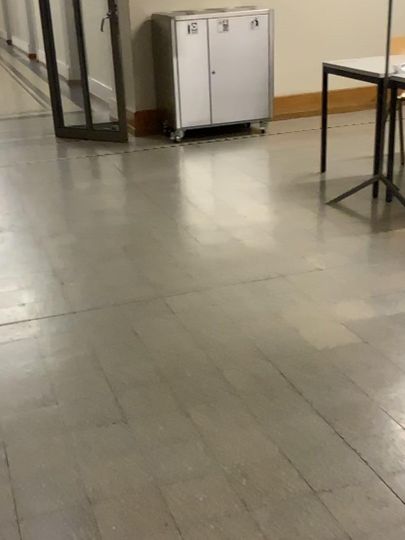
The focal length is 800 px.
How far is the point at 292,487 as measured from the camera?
2219 mm

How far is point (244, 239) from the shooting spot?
4.31 m

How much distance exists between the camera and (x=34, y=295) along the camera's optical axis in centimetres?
372

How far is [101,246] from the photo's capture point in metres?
4.32

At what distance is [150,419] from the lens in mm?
2613

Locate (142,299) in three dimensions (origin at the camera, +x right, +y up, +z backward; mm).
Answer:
(-268, -133, -3595)

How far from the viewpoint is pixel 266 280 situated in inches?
147

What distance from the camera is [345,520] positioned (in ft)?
6.79

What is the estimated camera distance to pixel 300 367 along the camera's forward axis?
9.48ft

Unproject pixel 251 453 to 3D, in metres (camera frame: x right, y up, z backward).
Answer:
(0.15, -0.55, -2.39)

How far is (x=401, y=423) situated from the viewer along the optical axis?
8.21 ft
